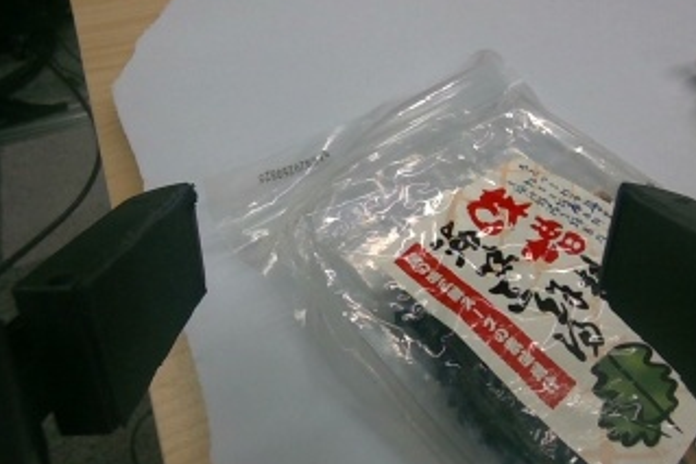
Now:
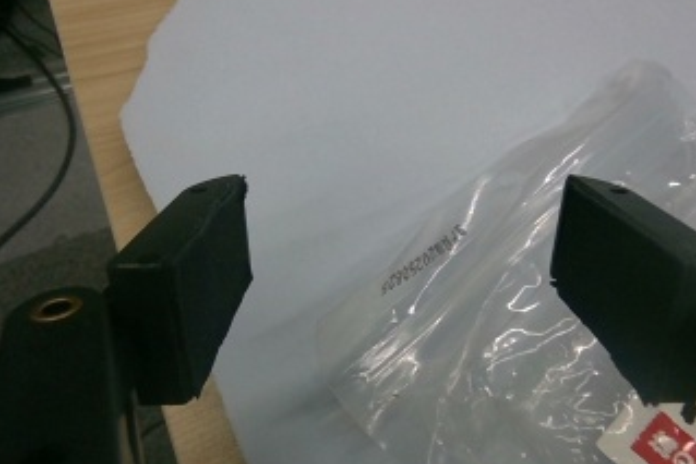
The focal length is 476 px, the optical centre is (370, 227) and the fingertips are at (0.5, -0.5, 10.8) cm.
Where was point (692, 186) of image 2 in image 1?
[495, 129]
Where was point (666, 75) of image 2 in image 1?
[498, 58]
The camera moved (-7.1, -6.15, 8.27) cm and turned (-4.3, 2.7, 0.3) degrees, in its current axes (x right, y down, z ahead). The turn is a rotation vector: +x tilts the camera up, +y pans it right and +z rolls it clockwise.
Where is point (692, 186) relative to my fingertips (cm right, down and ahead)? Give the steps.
In image 1: (495, 129)
Lens distortion: small
With the camera's turn undone = (495, 129) rotated by (4.3, -2.7, -0.3) degrees = (473, 92)
Disparity in x = 473 - 692 = -219 px
Pixels from centre = 473 - 370 = 103 px
Depth = (focal length × move right - pixels from centre × move ahead) / disparity = (476 × (-7.1) - 103 × 8.27) / (-219) = (-3379.6 - 851.81) / (-219) = -4231.41 / (-219) = 19.3 cm
Right of the camera = (x - centre x) × depth / focal length = (692 - 370) × 19.3 / 476 = 13.1 cm
Down from the camera = (y - centre y) × depth / focal length = (186 - 227) × 19.3 / 476 = -1.7 cm
Offset = (right, down, depth) - fingertips = (13.1, -1.7, 19.3) - (0.5, -0.5, 10.8) = (12.6, -1.2, 8.5) cm
Between the fingers? no
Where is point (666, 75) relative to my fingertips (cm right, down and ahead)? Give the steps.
In image 1: (498, 58)
Lens distortion: small
With the camera's turn undone = (498, 58) rotated by (4.3, -2.7, -0.3) degrees = (477, 18)
Disparity in x = 477 - 666 = -189 px
Pixels from centre = 477 - 370 = 107 px
Depth = (focal length × move right - pixels from centre × move ahead) / disparity = (476 × (-7.1) - 107 × 8.27) / (-189) = (-3379.6 - 884.89) / (-189) = -4264.49 / (-189) = 22.6 cm
Right of the camera ≈ 14.3 cm
Down from the camera ≈ -7.3 cm
Offset = (right, down, depth) - fingertips = (14.3, -7.3, 22.6) - (0.5, -0.5, 10.8) = (13.8, -6.8, 11.8) cm
Between the fingers? no
